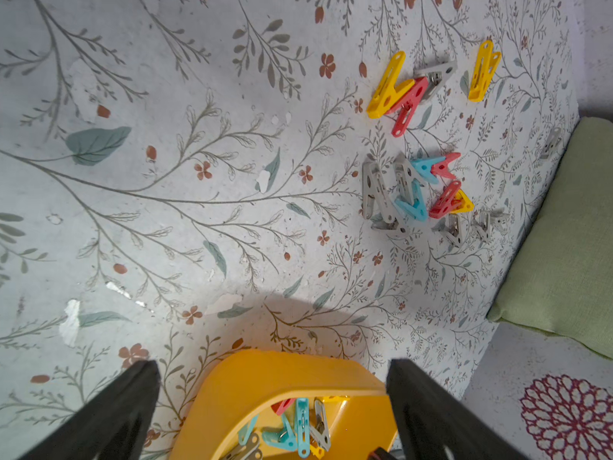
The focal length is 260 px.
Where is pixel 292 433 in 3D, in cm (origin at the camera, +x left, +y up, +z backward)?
(1.7, -20.5, -27.7)

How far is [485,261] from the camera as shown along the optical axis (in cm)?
50.5

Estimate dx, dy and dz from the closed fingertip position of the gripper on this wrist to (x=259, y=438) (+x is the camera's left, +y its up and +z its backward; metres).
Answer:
(0.040, -0.155, -0.171)

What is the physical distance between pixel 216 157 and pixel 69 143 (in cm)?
7.8

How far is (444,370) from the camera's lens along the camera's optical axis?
0.543 m

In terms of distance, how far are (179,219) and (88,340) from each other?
89 millimetres

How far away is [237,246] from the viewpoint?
0.197 m

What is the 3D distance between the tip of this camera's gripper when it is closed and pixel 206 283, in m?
0.116

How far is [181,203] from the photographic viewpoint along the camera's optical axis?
0.536 feet

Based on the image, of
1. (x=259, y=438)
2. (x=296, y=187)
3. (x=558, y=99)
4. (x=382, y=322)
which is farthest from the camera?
(x=558, y=99)

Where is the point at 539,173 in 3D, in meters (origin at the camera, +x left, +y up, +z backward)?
(-0.438, 0.101, -0.538)

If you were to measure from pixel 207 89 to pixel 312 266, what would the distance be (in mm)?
165

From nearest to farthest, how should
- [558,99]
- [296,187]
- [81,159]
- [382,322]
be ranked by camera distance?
[81,159], [296,187], [382,322], [558,99]

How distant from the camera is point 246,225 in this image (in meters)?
0.197

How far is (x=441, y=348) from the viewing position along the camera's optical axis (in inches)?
19.80

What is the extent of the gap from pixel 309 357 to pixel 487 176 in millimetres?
364

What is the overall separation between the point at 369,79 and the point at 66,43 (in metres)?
0.211

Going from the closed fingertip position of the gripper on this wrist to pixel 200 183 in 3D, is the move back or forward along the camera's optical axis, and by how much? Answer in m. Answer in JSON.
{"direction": "forward", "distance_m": 0.072}

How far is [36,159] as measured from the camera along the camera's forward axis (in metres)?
0.112

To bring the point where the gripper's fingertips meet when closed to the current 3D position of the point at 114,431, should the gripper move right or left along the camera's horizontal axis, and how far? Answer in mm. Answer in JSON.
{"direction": "left", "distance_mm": 42}

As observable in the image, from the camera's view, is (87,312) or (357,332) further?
(357,332)

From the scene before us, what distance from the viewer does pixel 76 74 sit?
11.5 centimetres

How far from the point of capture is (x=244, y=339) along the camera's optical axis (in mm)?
225

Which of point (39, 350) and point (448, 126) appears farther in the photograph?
point (448, 126)

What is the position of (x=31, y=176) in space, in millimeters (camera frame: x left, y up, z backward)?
(136, 25, -113)

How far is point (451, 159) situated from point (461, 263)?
0.654 feet

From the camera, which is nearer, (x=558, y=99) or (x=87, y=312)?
(x=87, y=312)
